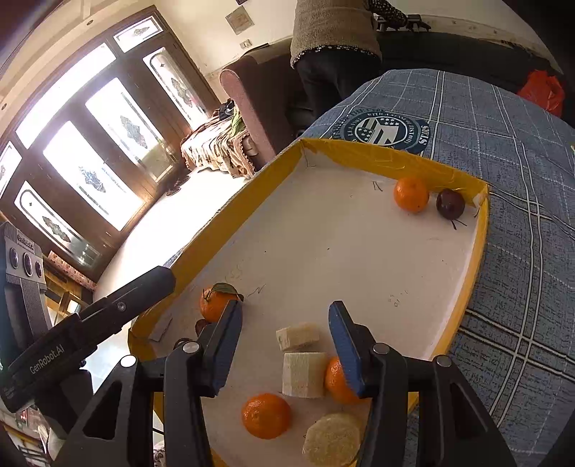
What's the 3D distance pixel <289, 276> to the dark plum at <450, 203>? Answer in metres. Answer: The direct distance between pixel <289, 276> and the dark plum at <450, 203> works out to 0.165 meters.
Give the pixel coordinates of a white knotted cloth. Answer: The camera can't see the white knotted cloth from here.
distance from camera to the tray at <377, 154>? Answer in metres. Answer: The camera depth at the tray at <377, 154> is 0.204 meters.
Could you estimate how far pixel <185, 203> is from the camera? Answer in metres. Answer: Pixel <185, 203> appears at a camera distance of 2.084 meters.
